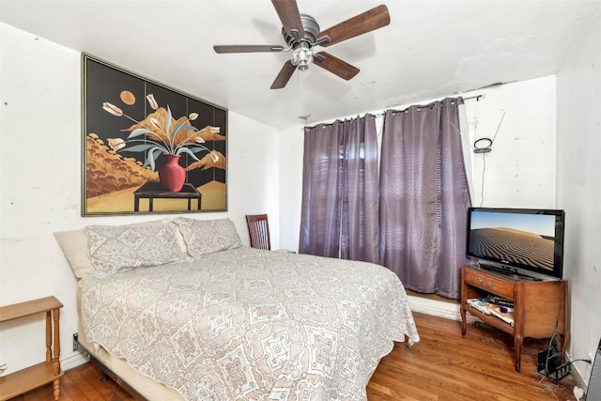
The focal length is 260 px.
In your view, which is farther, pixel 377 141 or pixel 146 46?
pixel 377 141

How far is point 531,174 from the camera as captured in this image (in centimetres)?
250

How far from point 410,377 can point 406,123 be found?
8.39ft

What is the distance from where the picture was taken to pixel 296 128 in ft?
13.4

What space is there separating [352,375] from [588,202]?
1.95 m

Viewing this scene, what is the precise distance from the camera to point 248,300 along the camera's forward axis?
138 cm

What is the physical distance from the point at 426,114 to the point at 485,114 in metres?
0.56

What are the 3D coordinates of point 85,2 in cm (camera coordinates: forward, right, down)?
(154, -129, -119)

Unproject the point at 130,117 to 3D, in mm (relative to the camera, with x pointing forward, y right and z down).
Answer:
(2332, -1542, -752)

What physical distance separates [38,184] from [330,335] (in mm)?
2266

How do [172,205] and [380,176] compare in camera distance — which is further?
[380,176]

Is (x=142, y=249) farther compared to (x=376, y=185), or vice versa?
(x=376, y=185)

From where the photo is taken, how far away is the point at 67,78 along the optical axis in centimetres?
199

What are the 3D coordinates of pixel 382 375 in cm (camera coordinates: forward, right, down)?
(183, 59, 125)

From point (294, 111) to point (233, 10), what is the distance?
1.81m

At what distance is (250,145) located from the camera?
3.69m

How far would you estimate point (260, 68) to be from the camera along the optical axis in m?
2.27

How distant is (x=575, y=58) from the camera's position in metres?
1.97

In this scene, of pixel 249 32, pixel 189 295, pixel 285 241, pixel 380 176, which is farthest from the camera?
pixel 285 241

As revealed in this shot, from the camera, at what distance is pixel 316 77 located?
2.44m

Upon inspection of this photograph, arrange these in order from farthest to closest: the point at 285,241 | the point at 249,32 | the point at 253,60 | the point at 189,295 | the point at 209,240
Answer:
the point at 285,241 → the point at 209,240 → the point at 253,60 → the point at 249,32 → the point at 189,295

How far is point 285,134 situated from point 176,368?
3.48 meters

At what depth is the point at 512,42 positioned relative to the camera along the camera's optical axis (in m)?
1.93
